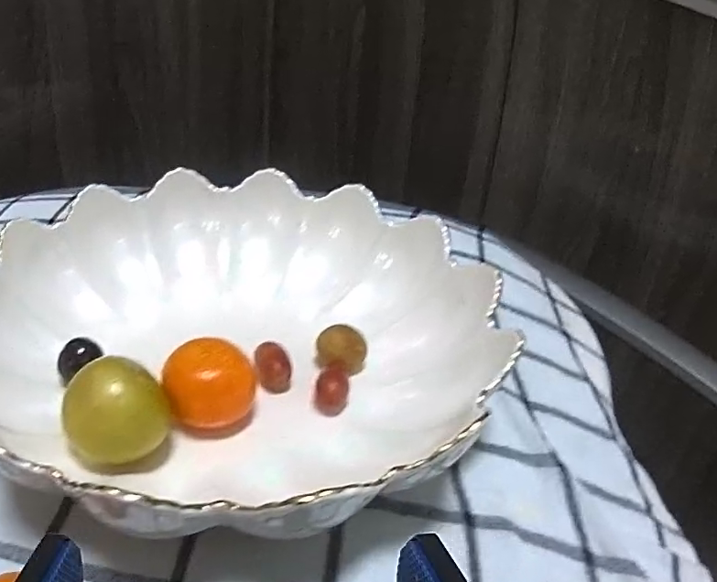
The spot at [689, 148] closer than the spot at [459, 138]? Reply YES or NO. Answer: YES
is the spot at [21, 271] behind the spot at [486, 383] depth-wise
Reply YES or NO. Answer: YES
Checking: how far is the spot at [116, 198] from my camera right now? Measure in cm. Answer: 34.6
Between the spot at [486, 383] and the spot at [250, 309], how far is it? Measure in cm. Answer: 17.4
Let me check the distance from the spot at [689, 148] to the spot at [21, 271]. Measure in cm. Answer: 54.5
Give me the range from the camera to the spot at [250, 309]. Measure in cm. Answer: 35.3
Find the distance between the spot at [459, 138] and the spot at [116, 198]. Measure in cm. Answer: 41.3
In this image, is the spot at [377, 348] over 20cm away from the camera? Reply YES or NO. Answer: YES
